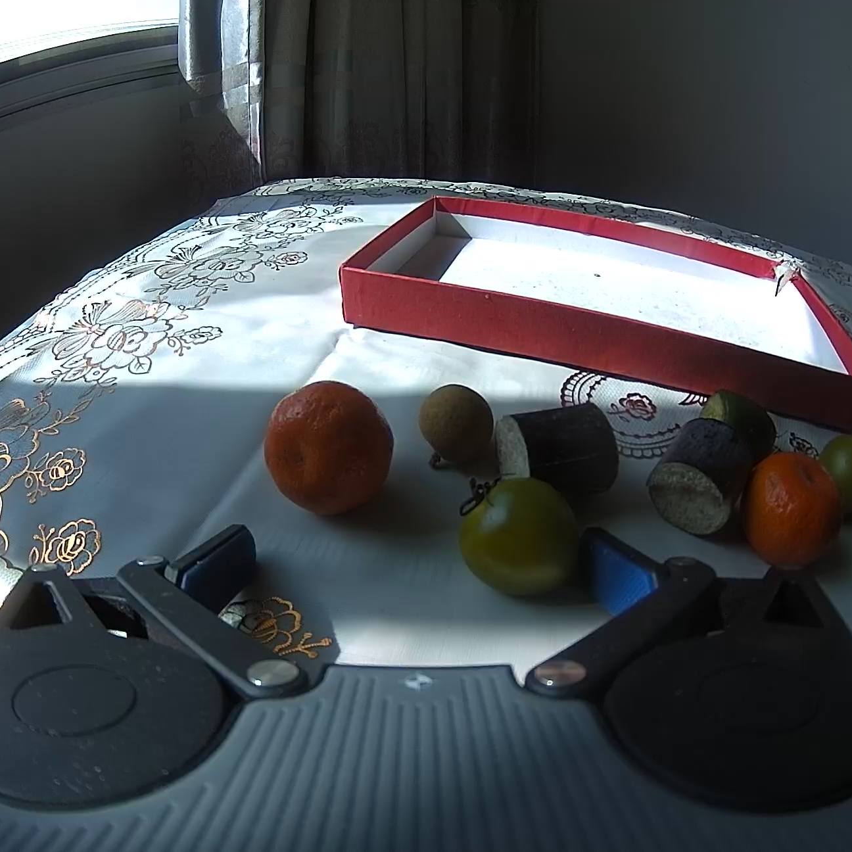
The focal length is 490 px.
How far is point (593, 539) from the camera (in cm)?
12.6
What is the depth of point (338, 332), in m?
0.267
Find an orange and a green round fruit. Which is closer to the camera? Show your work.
Orange: at (330, 440), depth ≈ 14.8 cm
Green round fruit: at (520, 536), depth ≈ 12.8 cm
Depths: 12.8 < 14.8
Answer: green round fruit
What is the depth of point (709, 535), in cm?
15.5
